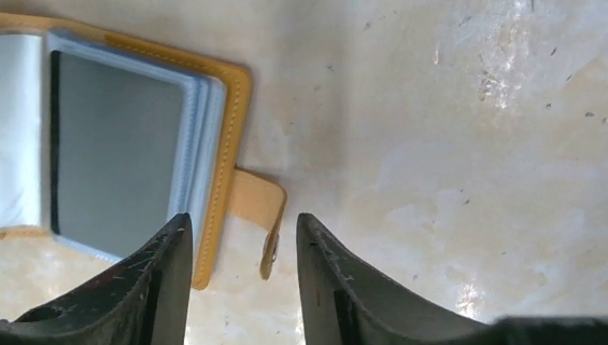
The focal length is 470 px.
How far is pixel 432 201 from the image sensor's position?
0.599 feet

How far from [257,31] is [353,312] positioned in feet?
0.377

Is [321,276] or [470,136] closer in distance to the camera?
[321,276]

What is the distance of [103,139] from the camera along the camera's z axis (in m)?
0.173

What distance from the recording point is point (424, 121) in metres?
0.169

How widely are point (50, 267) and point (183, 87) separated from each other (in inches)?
5.34

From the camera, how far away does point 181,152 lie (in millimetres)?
174

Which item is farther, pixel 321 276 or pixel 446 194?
pixel 446 194

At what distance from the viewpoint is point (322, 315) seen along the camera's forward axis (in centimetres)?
9.5

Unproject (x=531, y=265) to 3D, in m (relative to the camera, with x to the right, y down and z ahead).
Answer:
(0.087, 0.036, 0.189)

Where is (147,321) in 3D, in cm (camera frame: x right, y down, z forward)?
(-2.7, 2.6, 7.9)

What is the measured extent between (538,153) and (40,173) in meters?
0.195

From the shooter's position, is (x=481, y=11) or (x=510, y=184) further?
(x=510, y=184)

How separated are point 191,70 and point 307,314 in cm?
9.7

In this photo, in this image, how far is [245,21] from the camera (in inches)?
6.35

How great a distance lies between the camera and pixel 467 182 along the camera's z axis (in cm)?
17.7

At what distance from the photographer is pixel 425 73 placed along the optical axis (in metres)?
0.162
